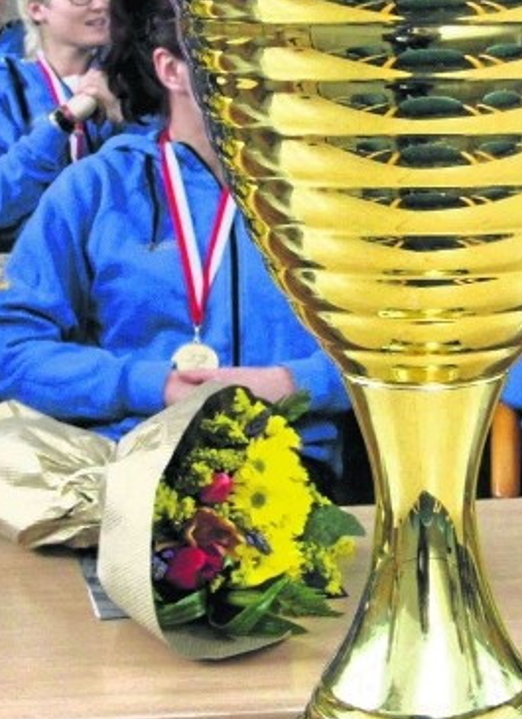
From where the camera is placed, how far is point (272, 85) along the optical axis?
0.78 meters

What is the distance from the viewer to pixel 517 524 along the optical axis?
2.02 m

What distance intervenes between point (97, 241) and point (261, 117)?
7.58ft

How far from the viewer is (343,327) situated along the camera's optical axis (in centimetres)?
85

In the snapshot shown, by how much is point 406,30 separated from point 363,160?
0.06 metres

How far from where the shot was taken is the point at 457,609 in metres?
0.88

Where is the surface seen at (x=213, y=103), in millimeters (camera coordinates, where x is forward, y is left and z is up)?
(827, 21, 113)

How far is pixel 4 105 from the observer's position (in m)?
5.64

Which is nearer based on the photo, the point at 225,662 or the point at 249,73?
the point at 249,73

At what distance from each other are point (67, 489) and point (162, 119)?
1.40 m

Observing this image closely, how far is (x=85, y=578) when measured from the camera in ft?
6.21

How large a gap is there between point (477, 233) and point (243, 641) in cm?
92

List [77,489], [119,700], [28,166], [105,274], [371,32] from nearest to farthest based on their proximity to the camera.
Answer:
[371,32] → [119,700] → [77,489] → [105,274] → [28,166]

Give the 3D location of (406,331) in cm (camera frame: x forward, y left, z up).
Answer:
(84, -6, 1)

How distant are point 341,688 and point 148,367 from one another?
2104 mm

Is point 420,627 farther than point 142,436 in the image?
No

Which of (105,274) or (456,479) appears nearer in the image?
(456,479)

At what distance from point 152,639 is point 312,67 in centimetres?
103

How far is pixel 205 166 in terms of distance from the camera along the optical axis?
122 inches

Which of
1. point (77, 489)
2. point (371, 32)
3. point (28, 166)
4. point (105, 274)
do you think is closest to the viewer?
point (371, 32)

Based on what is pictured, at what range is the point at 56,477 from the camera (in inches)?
76.1

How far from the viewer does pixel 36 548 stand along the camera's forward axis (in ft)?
6.49

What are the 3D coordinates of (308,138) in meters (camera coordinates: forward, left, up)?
(0.79, -0.02, 0.09)
